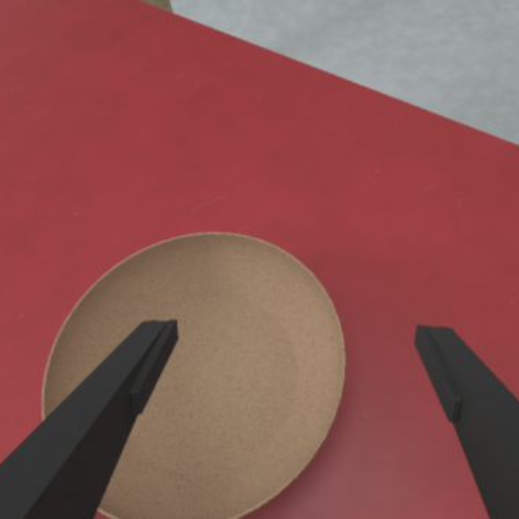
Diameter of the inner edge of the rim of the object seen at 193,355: 0.194 m
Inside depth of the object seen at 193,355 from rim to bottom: 0.045 m
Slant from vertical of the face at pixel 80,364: 35°
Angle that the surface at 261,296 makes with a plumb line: 55°
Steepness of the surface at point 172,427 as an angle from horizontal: 0°
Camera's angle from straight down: 33°
